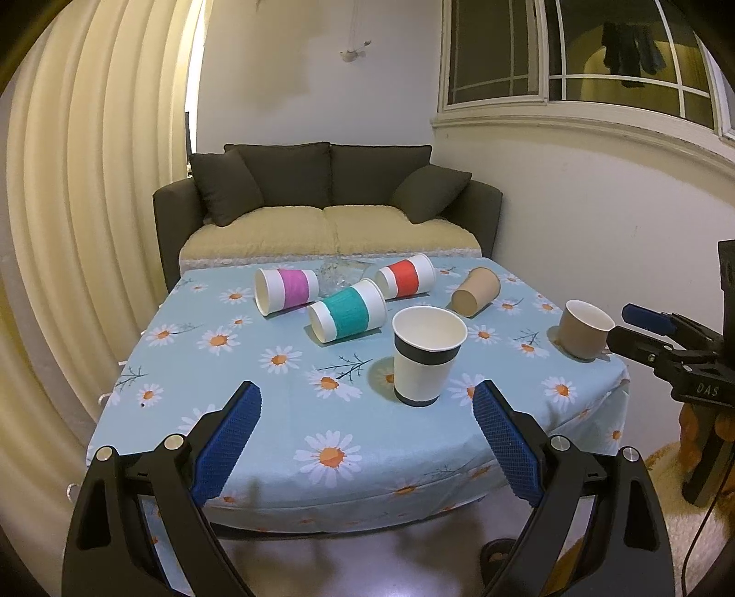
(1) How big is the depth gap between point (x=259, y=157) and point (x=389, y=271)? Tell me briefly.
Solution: Roughly 65.9 cm farther from the camera.
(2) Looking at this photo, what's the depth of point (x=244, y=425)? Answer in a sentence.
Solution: It's 9.4 cm away.
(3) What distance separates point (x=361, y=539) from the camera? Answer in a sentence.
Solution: I'd say 44.3 cm.
